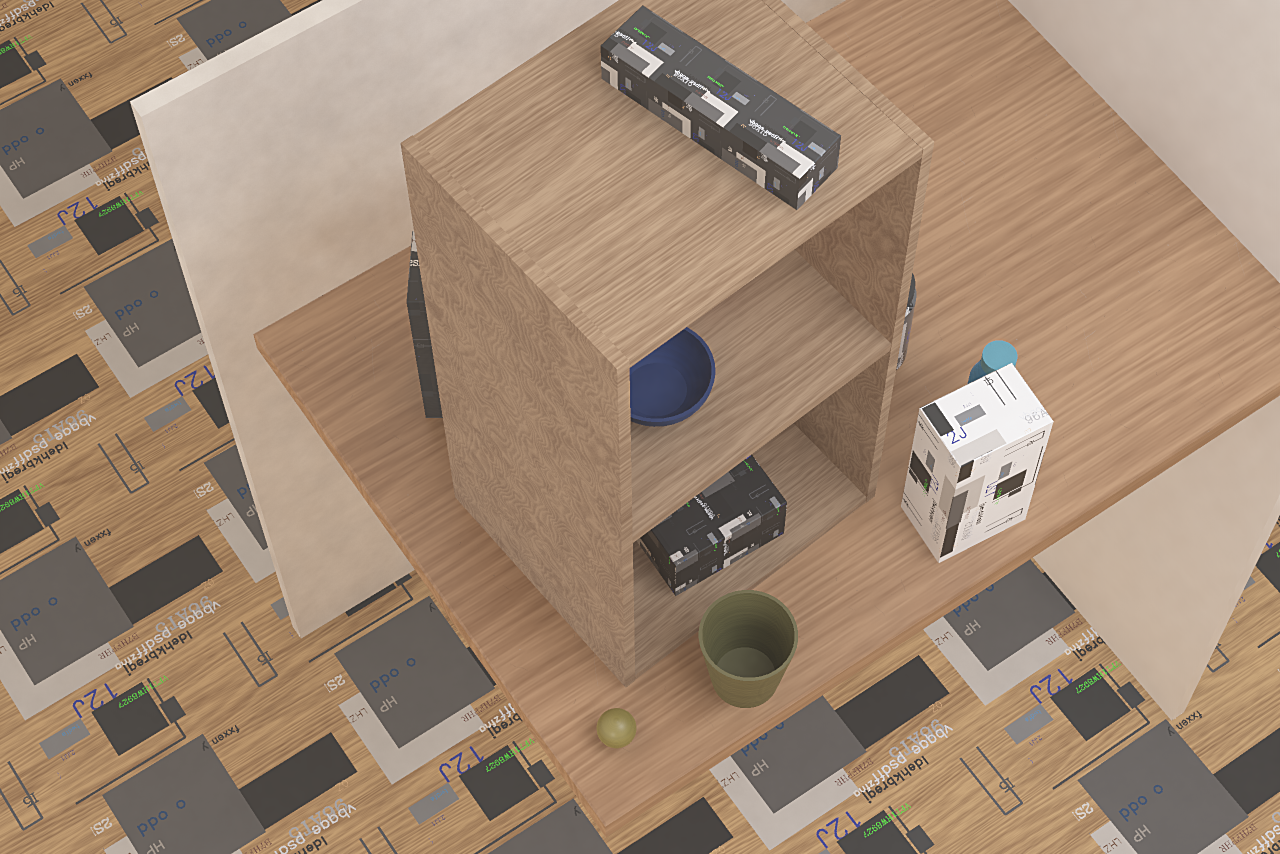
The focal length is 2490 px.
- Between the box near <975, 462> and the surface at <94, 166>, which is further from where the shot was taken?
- the surface at <94, 166>
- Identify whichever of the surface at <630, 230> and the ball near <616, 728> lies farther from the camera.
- the ball near <616, 728>
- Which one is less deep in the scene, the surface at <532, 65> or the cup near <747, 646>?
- the surface at <532, 65>
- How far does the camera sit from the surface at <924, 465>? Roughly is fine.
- roughly 210 cm
